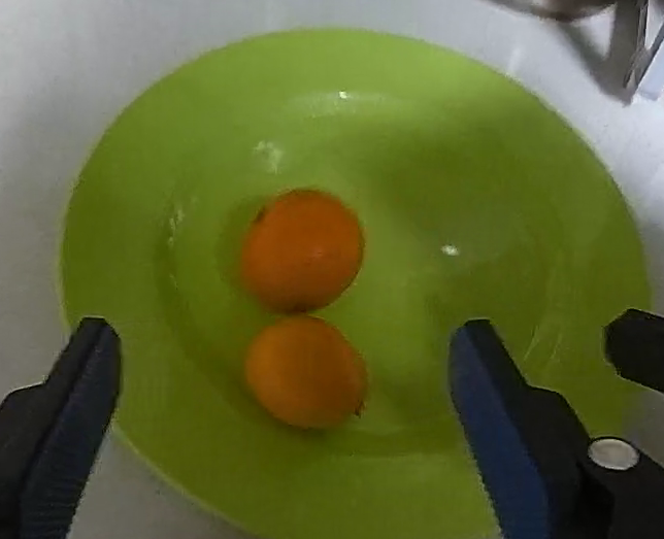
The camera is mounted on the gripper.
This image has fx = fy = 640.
Along the camera's viewing axis, the spot at pixel (158,536) is 18.0 cm out.
The vector from the spot at pixel (46,363) to the spot at pixel (528,389) has a length of 16.6 cm.
Measured in 3D, the distance from the spot at pixel (124,515) to the spot at pixel (167,197) is 11.7 cm.
The spot at pixel (167,197) appears at a camera distance of 23.2 cm.
distance from the spot at pixel (158,536) to the spot at pixel (498,60) is roughly 27.4 cm
In this photo, of the spot at pixel (46,363) and the spot at pixel (498,60), the more distant one is the spot at pixel (498,60).
